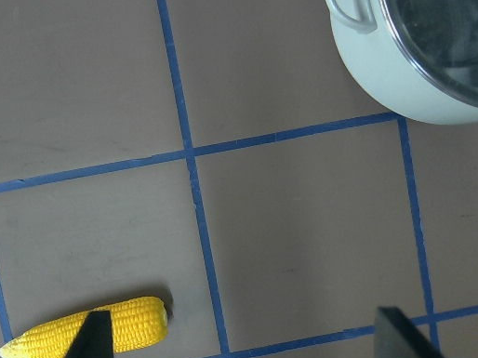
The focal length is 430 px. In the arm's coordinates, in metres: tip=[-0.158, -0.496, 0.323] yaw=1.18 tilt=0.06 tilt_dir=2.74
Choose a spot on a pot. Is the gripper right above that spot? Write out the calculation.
Pot: pixel (408, 78)
Going straight down, the gripper lands at: (217, 203)
Error right in the image ~ 0.159 m
Error up in the image ~ 0.120 m
Image right, in the arm's axes = (cos(yaw), sin(yaw)) = (cos(1.18), sin(1.18)) = (0.381, 0.925)
Image up, in the arm's axes = (-sin(yaw), cos(yaw)) = (-0.925, 0.381)
Move = error right * image right + error up * image up = 0.159 * (0.381, 0.925) + 0.120 * (-0.925, 0.381) = (-0.050, 0.193) m
New position = tip + move = (-0.158, -0.496) + (-0.050, 0.193) = (-0.208, -0.303) m
Distance to move = sqrt((-0.050)**2 + 0.193**2) = 0.199 m
Lined up (within 0.02 m)? 0.199 >= 0.02, so no
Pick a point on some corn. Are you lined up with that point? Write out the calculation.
Corn: pixel (128, 323)
Going straight down, the gripper lands at: (217, 203)
Error right in the image ~ -0.092 m
Error up in the image ~ -0.117 m
Image right, in the arm's axes = (cos(yaw), sin(yaw)) = (cos(1.18), sin(1.18)) = (0.381, 0.925)
Image up, in the arm's axes = (-sin(yaw), cos(yaw)) = (-0.925, 0.381)
Move = error right * image right + error up * image up = -0.092 * (0.381, 0.925) + (-0.117) * (-0.925, 0.381) = (0.073, -0.130) m
New position = tip + move = (-0.158, -0.496) + (0.073, -0.130) = (-0.085, -0.626) m
Distance to move = sqrt(0.073**2 + (-0.130)**2) = 0.149 m
Lined up (within 0.02 m)? 0.149 >= 0.02, so no
